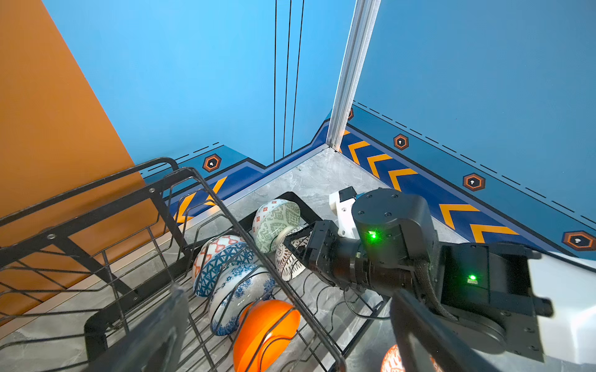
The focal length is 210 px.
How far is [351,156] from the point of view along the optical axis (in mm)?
782

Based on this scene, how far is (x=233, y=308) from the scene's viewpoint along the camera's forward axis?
0.323m

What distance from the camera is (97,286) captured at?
0.403m

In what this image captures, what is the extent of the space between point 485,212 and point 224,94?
2.227 ft

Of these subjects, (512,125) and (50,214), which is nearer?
(50,214)

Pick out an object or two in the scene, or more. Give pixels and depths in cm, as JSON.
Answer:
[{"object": "round blue geometric bowl", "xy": [222, 267], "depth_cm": 33.2}, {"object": "plain glossy orange bowl", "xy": [264, 332], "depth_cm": 27.7}]

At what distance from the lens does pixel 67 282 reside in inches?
16.10

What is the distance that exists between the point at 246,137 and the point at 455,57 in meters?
0.496

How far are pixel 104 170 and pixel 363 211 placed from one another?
0.411 metres

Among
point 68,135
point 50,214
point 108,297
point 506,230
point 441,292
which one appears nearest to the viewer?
point 441,292

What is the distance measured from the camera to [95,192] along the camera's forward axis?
0.358 m

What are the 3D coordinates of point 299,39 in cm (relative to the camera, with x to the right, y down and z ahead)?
(2.0, -30.3, 47.1)

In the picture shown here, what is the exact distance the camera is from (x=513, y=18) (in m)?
0.372

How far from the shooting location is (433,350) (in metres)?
0.072

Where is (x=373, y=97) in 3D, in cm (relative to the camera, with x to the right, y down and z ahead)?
(24.8, -23.8, 62.6)

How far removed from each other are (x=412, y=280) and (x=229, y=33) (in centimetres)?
43.8

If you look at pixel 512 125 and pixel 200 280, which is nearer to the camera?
pixel 200 280

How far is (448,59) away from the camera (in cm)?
46.1
